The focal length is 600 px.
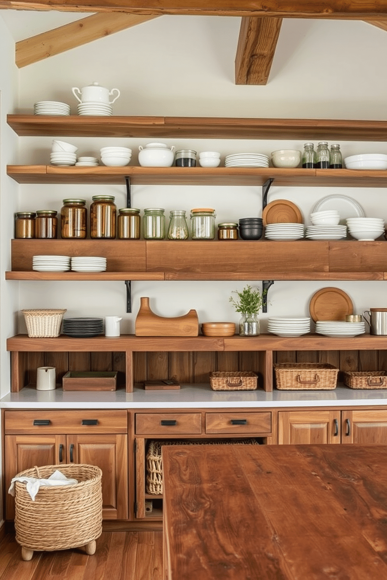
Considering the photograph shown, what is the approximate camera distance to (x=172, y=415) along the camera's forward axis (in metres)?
3.35

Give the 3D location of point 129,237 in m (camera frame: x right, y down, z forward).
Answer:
(-0.39, -0.32, 3.69)

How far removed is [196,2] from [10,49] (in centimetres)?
166

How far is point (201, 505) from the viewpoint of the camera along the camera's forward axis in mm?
1552

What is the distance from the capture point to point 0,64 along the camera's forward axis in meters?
3.36

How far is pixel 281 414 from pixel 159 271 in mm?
1122

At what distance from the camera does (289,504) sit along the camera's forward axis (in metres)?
1.55

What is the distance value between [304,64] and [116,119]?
1310 millimetres

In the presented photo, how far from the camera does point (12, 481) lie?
3.06 metres

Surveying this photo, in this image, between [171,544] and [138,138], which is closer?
[171,544]

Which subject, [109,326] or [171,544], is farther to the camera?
[109,326]

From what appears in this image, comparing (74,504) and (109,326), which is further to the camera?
(109,326)

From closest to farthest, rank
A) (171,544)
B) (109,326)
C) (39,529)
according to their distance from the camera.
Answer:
1. (171,544)
2. (39,529)
3. (109,326)

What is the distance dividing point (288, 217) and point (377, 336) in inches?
36.8

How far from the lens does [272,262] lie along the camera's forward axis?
3744 millimetres

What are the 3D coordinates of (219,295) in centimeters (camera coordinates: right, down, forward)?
(17, 4, 390)

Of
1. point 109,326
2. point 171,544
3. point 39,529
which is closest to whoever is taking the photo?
point 171,544

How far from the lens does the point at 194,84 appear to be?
387 centimetres

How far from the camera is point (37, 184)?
383cm

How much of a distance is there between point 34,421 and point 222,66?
8.09ft

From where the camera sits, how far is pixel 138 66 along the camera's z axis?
385cm

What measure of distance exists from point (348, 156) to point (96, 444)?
234 centimetres

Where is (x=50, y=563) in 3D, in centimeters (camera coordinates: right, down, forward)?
(-71, 136, 300)
